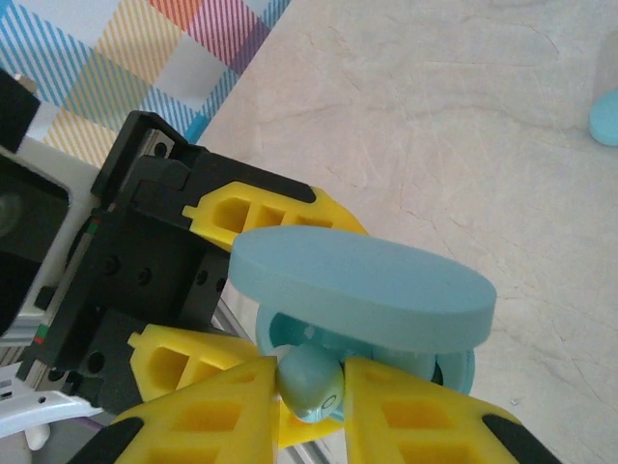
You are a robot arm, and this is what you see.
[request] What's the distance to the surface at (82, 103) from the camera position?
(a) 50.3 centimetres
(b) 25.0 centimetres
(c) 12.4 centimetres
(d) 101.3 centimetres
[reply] a
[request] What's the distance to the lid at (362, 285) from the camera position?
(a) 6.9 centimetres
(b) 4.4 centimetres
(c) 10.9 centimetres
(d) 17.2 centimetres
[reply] a
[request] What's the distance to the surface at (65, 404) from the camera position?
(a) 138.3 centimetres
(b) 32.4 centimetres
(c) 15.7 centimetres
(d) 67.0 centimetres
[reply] b
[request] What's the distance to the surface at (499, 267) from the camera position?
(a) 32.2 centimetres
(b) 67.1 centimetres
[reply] a
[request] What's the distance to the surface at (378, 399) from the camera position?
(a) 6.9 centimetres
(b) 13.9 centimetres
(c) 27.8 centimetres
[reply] a
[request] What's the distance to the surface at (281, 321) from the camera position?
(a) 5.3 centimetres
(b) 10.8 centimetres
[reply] b
